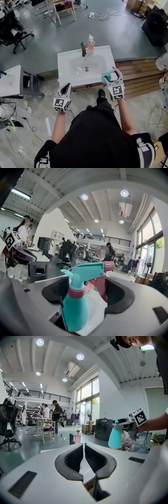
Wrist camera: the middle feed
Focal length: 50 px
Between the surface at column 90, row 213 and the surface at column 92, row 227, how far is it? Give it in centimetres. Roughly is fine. 217 centimetres.
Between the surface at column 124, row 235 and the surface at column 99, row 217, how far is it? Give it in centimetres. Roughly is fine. 459 centimetres.
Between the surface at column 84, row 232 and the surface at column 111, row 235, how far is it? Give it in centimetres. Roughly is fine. 481 centimetres.
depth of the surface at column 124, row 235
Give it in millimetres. 5451 millimetres.
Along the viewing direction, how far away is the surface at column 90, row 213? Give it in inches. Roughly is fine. 247 inches.
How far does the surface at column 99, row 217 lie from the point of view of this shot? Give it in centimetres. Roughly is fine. 663 centimetres.
